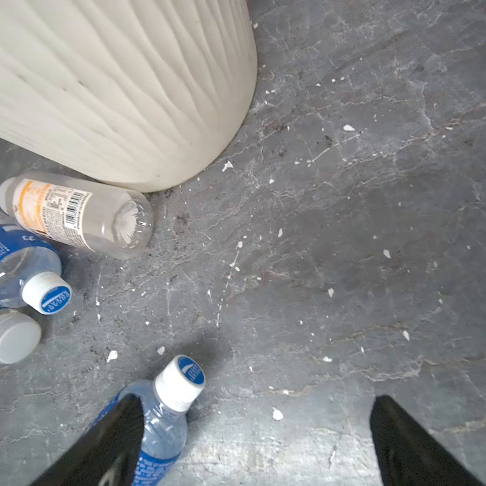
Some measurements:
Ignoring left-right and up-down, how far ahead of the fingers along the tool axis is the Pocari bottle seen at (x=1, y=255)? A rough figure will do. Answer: 0.15m
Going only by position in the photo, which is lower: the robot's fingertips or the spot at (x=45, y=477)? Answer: the spot at (x=45, y=477)
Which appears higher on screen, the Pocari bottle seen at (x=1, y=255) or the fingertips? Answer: the Pocari bottle seen at (x=1, y=255)
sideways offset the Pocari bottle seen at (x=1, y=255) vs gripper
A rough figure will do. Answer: 0.22m to the left
